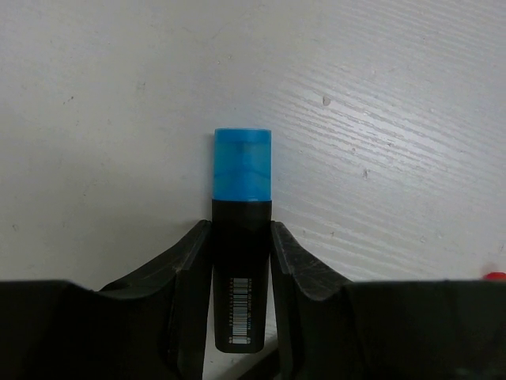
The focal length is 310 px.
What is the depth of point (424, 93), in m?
0.152
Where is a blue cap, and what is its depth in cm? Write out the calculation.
Position in the image: (241, 150)
Edges: (241, 129), (241, 200)
Size in the image = 200 - 129 = 71 px
Physical size: about 3.1 cm
Distance from the camera = focal length * physical size / size in the image = 310 * 3.1 / 71 = 13.5 cm
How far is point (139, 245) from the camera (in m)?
0.152
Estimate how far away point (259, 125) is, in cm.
15.1
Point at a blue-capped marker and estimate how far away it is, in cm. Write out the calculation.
Position in the image: (241, 188)
Edges: (239, 352), (243, 129)
Size in the image = sqrt((243 - 239)^2 + (352 - 129)^2) = 223 px
Physical size: about 10.3 cm
Distance from the camera = focal length * physical size / size in the image = 310 * 10.3 / 223 = 14.3 cm
